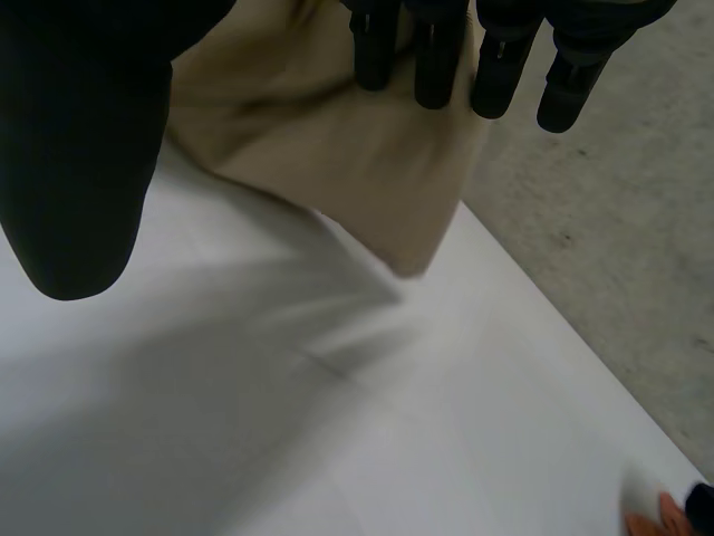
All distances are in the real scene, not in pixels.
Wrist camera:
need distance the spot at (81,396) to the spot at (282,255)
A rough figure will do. 14 cm.
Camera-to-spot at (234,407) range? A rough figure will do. 17 cm.
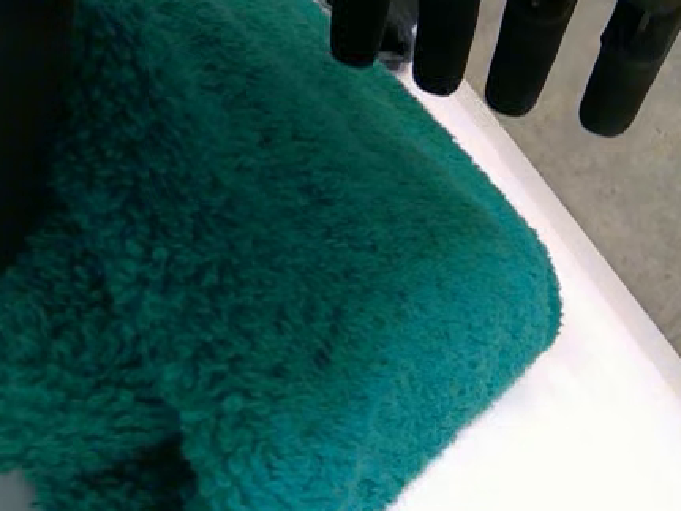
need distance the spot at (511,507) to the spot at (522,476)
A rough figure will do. 2 cm.
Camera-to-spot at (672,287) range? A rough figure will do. 62 cm.
